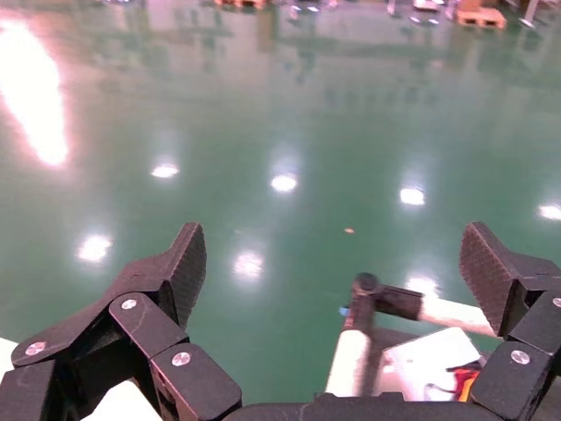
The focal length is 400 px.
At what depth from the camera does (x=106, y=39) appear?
4654 millimetres

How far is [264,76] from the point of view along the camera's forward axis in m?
3.862

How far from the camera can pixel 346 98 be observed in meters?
3.501

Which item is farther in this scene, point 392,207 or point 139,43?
point 139,43

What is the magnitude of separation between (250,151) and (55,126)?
134.9 centimetres

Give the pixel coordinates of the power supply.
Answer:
(437,363)

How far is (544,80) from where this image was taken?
4106mm

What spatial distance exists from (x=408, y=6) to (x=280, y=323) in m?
7.660

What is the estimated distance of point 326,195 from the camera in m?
2.251

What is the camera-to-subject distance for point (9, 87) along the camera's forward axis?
3348 millimetres

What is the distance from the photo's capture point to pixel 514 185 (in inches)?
94.79

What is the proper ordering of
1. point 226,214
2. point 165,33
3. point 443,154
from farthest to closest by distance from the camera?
1. point 165,33
2. point 443,154
3. point 226,214

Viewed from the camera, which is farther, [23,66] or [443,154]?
[23,66]

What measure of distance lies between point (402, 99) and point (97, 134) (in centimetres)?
247.4

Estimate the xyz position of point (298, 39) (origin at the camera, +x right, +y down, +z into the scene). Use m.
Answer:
(0.240, -2.167, 5.109)

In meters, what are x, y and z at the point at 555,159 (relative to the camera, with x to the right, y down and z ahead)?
(1.943, -0.359, 2.713)

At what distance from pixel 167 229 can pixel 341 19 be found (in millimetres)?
5308

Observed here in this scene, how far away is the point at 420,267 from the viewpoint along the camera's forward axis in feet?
5.904
